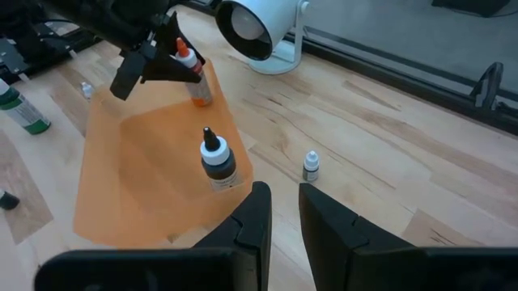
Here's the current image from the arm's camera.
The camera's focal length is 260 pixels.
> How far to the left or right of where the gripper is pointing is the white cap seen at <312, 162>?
Right 5.1 cm
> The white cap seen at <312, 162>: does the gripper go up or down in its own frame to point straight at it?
Down
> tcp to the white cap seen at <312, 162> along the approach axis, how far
~19.4 cm
